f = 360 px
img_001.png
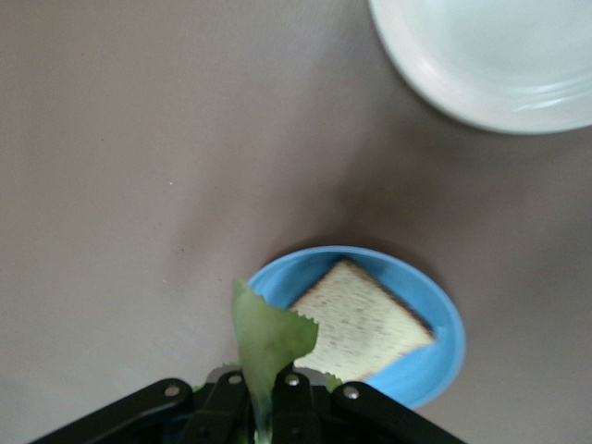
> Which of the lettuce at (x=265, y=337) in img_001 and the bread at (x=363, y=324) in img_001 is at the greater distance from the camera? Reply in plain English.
The bread is further.
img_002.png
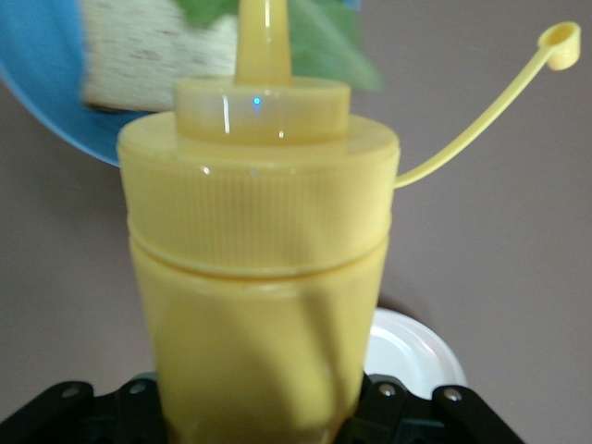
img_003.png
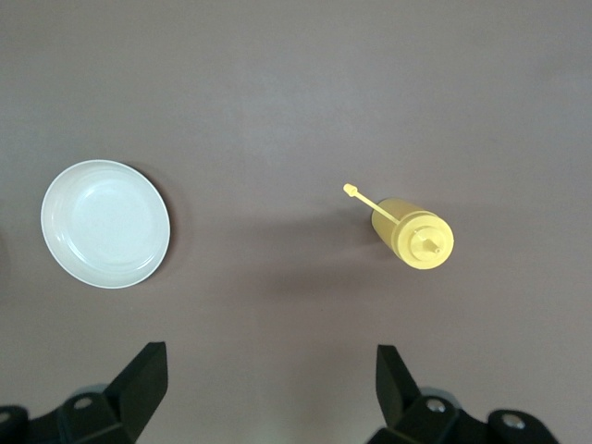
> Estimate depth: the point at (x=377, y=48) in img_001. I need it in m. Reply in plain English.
It's 0.226 m away.
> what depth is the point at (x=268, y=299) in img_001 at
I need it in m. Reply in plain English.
Its depth is about 0.326 m.
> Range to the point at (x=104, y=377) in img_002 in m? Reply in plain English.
About 0.253 m from the camera.
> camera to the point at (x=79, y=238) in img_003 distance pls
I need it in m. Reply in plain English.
It's roughly 0.563 m from the lens.
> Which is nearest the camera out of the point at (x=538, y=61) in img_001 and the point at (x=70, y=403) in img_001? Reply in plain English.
The point at (x=538, y=61) in img_001, it seems.
